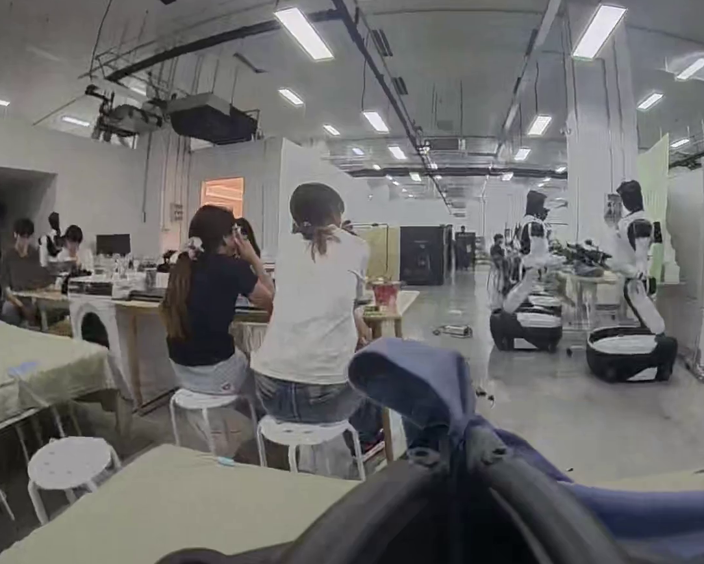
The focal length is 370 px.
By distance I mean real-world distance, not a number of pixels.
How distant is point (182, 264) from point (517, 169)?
725.7 centimetres

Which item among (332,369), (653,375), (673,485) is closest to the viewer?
(673,485)

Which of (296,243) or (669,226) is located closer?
(296,243)

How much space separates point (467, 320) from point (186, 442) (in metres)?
3.760

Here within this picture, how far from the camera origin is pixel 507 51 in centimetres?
550.0

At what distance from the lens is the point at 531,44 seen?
456.2 cm

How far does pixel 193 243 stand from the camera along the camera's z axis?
4.623 feet

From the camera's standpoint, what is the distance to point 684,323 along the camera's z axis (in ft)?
7.199

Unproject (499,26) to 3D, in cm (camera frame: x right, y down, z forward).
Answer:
(222.6, -439.1, 494.3)

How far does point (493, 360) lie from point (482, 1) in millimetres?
5354

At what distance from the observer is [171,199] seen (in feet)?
22.184

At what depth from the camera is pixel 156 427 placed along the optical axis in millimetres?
1997

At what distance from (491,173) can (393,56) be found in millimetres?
3184

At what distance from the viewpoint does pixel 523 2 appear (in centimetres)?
418.2

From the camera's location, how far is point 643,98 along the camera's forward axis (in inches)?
179.43

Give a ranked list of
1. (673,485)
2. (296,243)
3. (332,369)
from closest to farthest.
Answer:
1. (673,485)
2. (332,369)
3. (296,243)

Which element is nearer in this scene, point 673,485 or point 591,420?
point 673,485

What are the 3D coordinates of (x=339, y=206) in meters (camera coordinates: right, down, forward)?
(-0.052, -0.287, 1.403)

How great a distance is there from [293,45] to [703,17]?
699.6 centimetres

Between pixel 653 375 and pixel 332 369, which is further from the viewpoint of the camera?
pixel 653 375

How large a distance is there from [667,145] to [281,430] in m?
3.575

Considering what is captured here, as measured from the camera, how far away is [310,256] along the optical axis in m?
1.280

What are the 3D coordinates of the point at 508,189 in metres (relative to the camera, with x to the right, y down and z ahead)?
(3.149, -1.928, 6.906)
